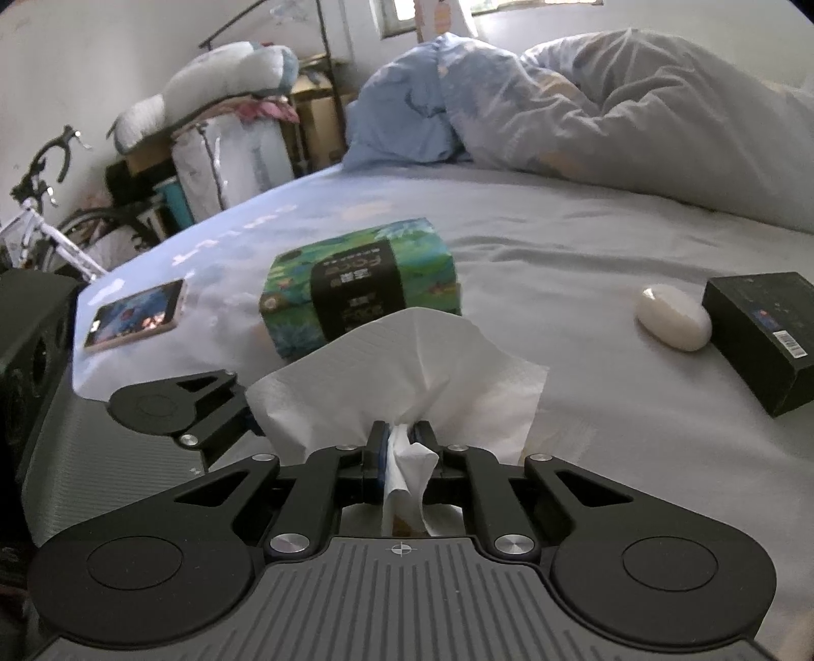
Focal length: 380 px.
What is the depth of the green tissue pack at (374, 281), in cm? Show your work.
Actual size: about 12.6 cm
Edge pixels: (260, 313), (452, 260)
Size in the image = sqrt((452 - 260)^2 + (313 - 260)^2) = 199 px
Depth = focal length * actual size / size in the image = 380 * 12.6 / 199 = 24.1 cm
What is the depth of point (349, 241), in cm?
28.1
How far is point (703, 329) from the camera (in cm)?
18.2
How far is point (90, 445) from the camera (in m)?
0.095
